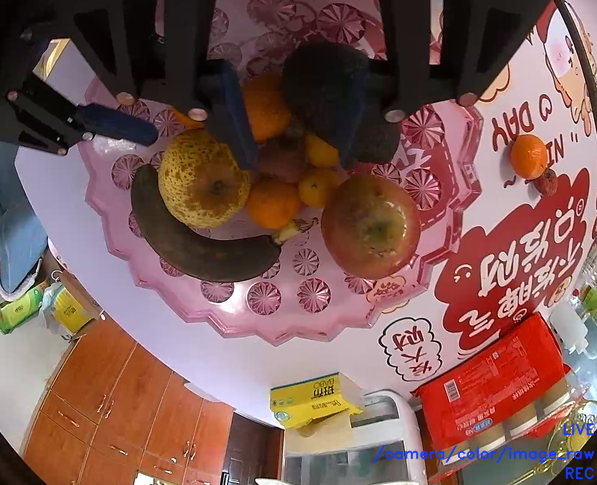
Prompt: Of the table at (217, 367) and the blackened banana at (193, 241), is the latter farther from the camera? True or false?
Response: false

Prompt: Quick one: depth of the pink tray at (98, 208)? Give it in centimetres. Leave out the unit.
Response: 14.7

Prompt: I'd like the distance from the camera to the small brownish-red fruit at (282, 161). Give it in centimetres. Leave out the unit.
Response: 15.2

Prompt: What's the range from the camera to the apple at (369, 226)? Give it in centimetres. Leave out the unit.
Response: 13.4

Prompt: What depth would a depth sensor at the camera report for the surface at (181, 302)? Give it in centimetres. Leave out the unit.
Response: 19.5

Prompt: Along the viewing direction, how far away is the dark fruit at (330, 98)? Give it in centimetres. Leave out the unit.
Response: 10.6

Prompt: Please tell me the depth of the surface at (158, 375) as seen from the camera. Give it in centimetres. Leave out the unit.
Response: 138.0

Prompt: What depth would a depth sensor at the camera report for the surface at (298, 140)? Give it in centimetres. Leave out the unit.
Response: 15.0

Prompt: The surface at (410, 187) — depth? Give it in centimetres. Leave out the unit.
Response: 16.0

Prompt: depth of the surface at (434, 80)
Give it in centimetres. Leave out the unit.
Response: 6.0

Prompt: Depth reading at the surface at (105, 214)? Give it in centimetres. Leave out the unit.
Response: 15.2

